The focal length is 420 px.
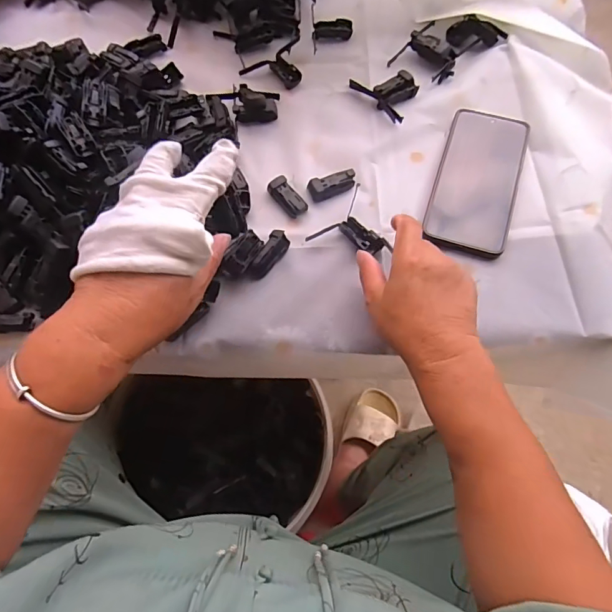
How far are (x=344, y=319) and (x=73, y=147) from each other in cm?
29.5

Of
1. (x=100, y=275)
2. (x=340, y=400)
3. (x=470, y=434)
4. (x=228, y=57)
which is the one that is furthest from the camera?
(x=340, y=400)

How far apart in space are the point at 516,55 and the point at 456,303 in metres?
0.343

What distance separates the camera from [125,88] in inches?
16.99

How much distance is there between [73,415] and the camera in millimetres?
253

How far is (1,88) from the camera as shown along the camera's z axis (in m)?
0.410

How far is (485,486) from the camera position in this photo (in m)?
0.278

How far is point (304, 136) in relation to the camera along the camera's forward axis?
0.449 meters

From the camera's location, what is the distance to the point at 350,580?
1.100 feet

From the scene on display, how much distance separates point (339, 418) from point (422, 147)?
56.6 cm

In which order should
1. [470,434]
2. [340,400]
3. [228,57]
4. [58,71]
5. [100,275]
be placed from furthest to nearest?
[340,400]
[228,57]
[58,71]
[470,434]
[100,275]

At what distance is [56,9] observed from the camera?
53.5 centimetres

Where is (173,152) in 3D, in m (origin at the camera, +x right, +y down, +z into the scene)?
(-0.097, -0.112, 0.302)

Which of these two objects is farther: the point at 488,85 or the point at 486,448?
the point at 488,85

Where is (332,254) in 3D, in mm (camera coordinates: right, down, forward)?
(26, -49, 405)

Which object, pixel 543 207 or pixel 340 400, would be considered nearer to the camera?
pixel 543 207

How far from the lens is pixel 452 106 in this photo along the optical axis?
0.459 metres

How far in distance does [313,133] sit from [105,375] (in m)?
0.328

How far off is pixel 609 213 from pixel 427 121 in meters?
0.222

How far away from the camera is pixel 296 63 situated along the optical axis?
488 mm

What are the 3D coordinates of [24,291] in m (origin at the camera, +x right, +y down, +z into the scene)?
(-0.258, -0.013, 0.379)

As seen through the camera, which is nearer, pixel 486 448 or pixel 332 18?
pixel 486 448

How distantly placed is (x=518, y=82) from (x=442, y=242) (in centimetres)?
21.8
